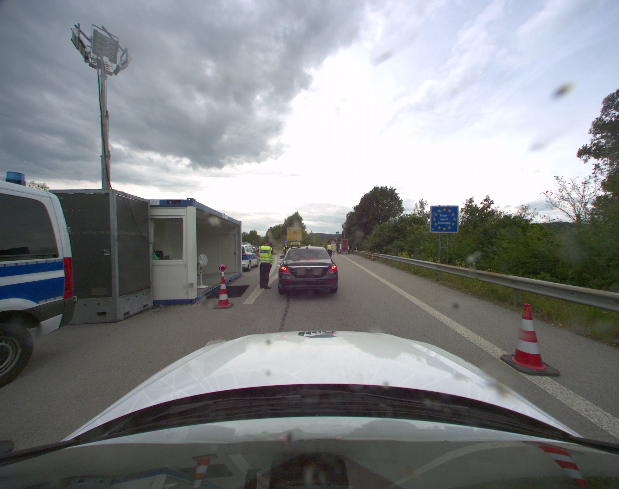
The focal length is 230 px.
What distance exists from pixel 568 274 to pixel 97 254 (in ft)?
37.2

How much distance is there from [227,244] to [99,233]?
7.38 metres

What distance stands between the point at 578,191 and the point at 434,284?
19.0ft

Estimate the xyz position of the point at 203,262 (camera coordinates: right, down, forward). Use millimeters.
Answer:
(-3680, 624, 7722)

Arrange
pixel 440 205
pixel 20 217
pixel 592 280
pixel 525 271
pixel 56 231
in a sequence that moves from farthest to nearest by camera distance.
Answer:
pixel 440 205 → pixel 525 271 → pixel 592 280 → pixel 56 231 → pixel 20 217

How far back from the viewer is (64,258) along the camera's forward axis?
3256mm

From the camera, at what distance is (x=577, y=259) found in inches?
252

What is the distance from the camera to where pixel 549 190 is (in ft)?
31.2

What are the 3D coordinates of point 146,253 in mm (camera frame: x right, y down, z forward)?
(-4250, 259, 5877)

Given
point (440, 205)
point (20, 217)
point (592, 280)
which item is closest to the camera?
point (20, 217)

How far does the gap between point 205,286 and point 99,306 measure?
3.24 metres

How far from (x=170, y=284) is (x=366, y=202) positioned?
1510 inches

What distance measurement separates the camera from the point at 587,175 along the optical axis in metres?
8.19

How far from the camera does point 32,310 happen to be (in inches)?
116

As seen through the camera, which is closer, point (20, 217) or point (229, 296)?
point (20, 217)

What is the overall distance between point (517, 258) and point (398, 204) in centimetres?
3508

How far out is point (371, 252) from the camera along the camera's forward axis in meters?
25.5

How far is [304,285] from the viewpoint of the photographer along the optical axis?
6.37 m

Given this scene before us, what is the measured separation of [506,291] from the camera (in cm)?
637

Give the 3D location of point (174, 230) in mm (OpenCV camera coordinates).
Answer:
(-5840, -509, 9720)

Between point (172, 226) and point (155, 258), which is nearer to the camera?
point (155, 258)

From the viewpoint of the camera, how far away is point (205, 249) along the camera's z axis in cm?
1195
